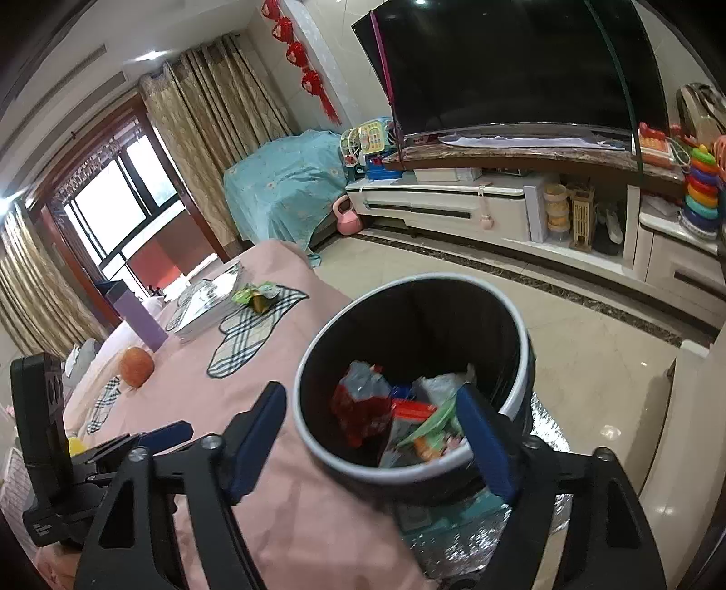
the spot at pixel (512, 103) depth beyond the spot at pixel (598, 398) (metres): 0.20
the spot at pixel (578, 197) camera depth (metres): 0.65
viewer distance to the spot at pixel (252, 230) (metres): 1.98
the spot at pixel (246, 100) z distance from camera (metres): 1.81
more distant: the spot at pixel (254, 192) or the spot at pixel (346, 291): spot at pixel (254, 192)
straight-line distance the spot at pixel (252, 230) to the spot at pixel (254, 192) (metres): 0.38
the spot at pixel (346, 291) distance from the spot at pixel (512, 103) (metres): 1.10
